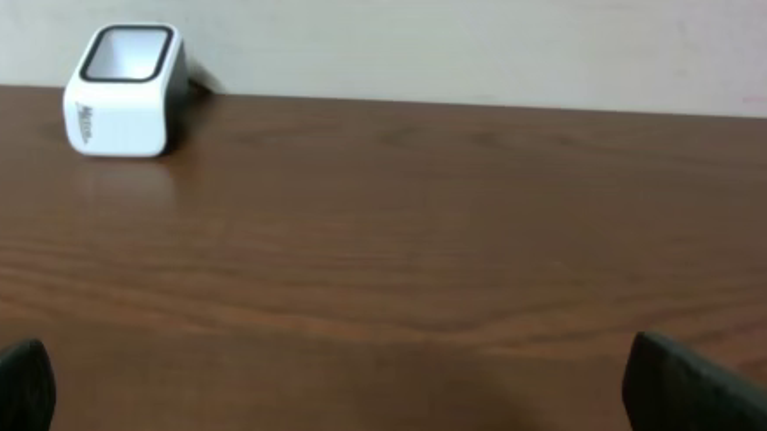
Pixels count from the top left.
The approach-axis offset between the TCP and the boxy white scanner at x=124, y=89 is 38.6cm.
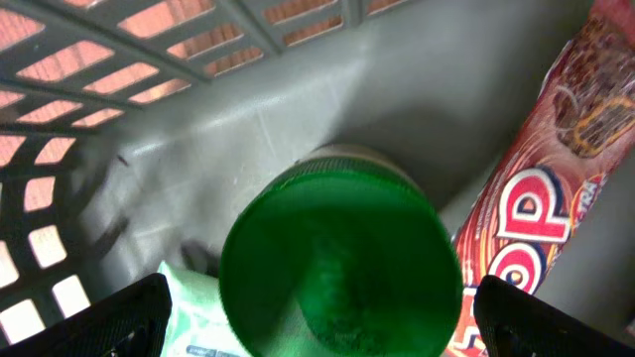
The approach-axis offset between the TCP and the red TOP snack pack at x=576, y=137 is 5.9cm.
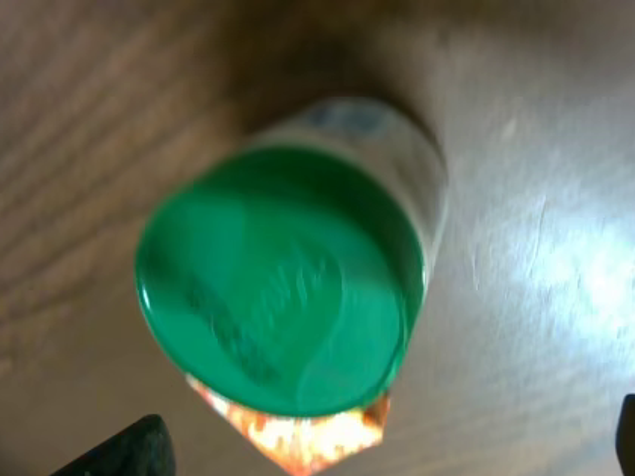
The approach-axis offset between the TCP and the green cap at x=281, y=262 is 2.2cm.
